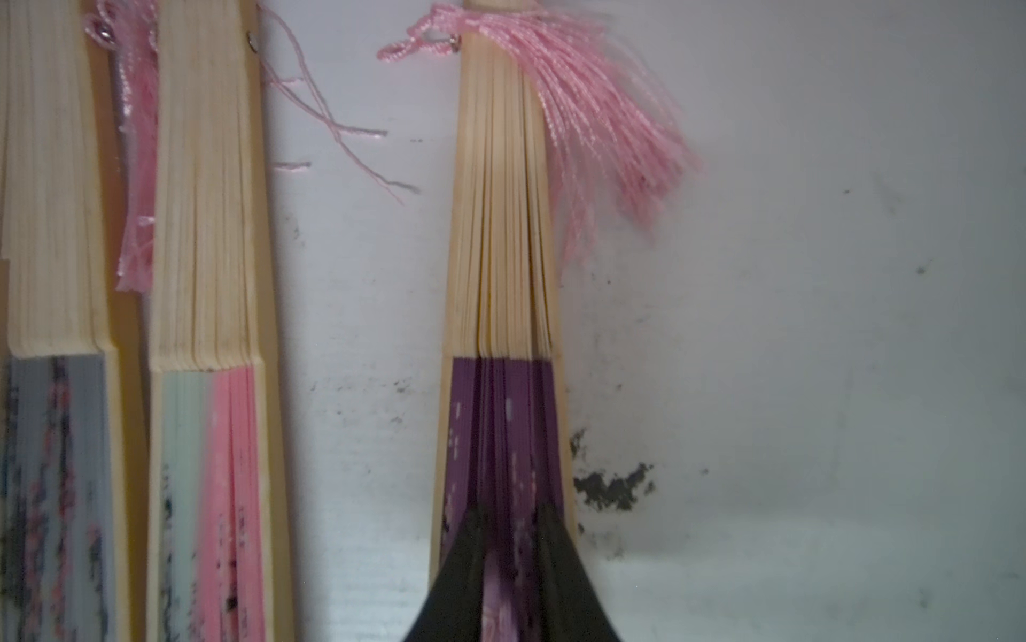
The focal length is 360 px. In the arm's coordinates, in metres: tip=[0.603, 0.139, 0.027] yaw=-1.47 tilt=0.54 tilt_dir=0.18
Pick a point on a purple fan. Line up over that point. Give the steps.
Purple fan: at (499, 433)
Going straight down, the gripper lands at: (512, 523)
Gap right in the image ≈ -0.003 m
Gap up in the image ≈ 0.022 m
Image right, in the arm's axes = (cos(yaw), sin(yaw)) = (cos(-1.47), sin(-1.47)) = (0.101, -0.995)
Image up, in the arm's axes = (-sin(yaw), cos(yaw)) = (0.995, 0.101)
Move = gap right × image right + gap up × image up = -0.003 × (0.101, -0.995) + 0.022 × (0.995, 0.101) = (0.022, 0.005) m
New position = tip + move = (0.603, 0.139) + (0.022, 0.005) = (0.625, 0.144) m
Length of the move = √(0.022² + 0.005²) = 0.023 m
Lined up before moving (within 0.02 m)? 0.023 ≥ 0.02, so no
